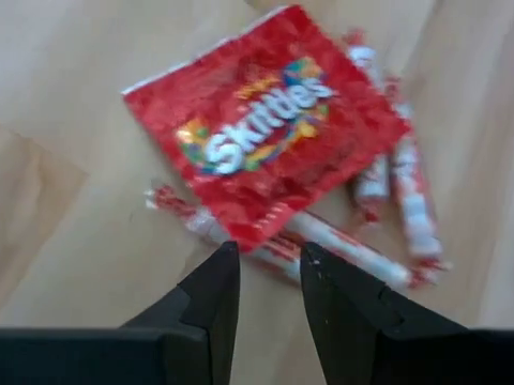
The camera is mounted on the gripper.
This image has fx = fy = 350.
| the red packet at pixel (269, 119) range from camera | 123 millimeters |
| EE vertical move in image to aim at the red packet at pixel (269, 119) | up |
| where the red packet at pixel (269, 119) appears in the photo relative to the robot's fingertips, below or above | above |
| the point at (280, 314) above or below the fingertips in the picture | below |
